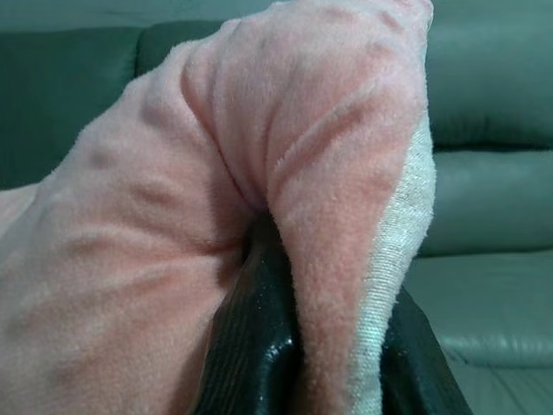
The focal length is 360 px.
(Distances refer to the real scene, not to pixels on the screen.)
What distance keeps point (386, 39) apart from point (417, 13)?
41 mm

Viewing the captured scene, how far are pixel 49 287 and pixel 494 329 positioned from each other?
788mm

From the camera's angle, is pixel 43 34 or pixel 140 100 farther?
pixel 43 34

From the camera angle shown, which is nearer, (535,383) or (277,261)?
(277,261)

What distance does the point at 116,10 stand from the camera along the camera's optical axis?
3.269 ft

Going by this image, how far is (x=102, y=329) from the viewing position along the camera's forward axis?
0.257ft

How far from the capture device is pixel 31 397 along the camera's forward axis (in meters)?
0.074

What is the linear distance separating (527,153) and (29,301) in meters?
1.101

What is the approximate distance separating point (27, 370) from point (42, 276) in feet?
0.068

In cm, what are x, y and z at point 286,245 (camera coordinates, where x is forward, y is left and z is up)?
(6.8, -0.2, -0.7)

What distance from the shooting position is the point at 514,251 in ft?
2.983

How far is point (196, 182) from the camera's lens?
0.101 m

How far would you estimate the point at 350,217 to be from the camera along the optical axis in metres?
0.061

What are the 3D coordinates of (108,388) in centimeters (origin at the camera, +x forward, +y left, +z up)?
(7.3, 3.4, -3.7)

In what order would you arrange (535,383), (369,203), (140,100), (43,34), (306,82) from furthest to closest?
(43,34)
(535,383)
(140,100)
(306,82)
(369,203)

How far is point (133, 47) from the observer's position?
90.0 cm

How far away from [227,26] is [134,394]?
0.106m

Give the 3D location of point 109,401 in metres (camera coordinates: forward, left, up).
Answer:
(0.072, 0.033, -0.039)

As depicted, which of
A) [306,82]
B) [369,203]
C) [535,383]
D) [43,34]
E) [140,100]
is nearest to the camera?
[369,203]

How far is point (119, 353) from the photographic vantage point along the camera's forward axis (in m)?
0.076

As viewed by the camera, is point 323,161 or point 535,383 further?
point 535,383

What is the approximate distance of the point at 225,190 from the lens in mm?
102

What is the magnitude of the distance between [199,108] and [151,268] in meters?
0.049
